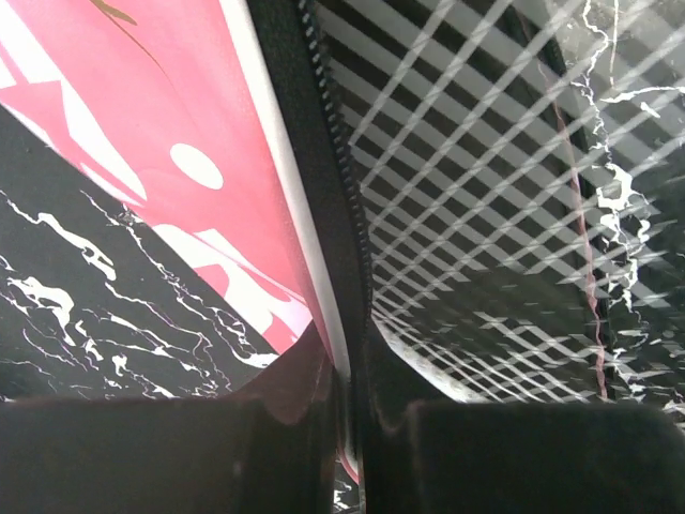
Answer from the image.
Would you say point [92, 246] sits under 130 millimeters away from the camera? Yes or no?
No.
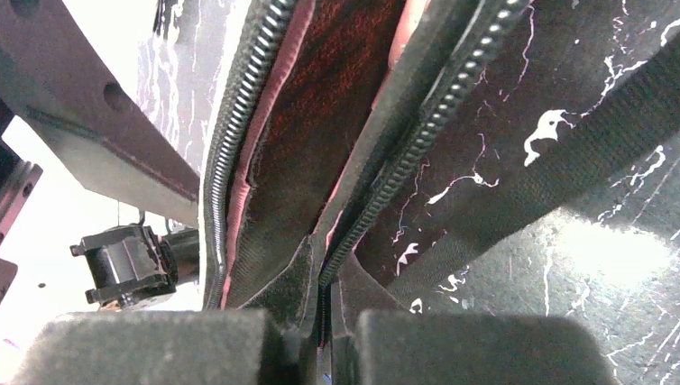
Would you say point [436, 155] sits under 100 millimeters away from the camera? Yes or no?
No.
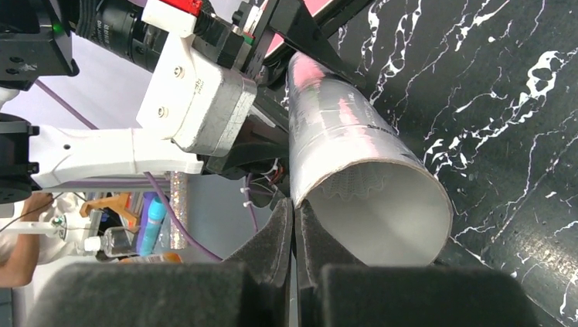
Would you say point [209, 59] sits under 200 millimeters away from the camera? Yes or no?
Yes.
